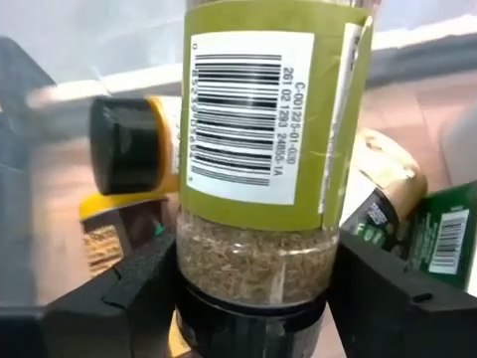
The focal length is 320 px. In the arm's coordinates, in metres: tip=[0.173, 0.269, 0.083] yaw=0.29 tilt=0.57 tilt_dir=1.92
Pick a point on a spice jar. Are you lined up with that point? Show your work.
Spice jar: pixel (269, 129)
Where the gripper would land: (247, 238)
Error right in the image ~ 0.003 m
Error up in the image ~ 0.019 m
Image right, in the arm's axes = (cos(yaw), sin(yaw)) = (cos(0.29), sin(0.29)) = (0.958, 0.286)
Image up, in the arm's axes = (-sin(yaw), cos(yaw)) = (-0.286, 0.958)
Move = error right * image right + error up * image up = 0.003 * (0.958, 0.286) + 0.019 * (-0.286, 0.958) = (-0.003, 0.019) m
New position = tip + move = (0.173, 0.269) + (-0.003, 0.019) = (0.170, 0.288) m
Length of the move = sqrt((-0.003)**2 + 0.019**2) = 0.019 m
Lined up (within 0.02 m)? 0.019 < 0.02, so yes
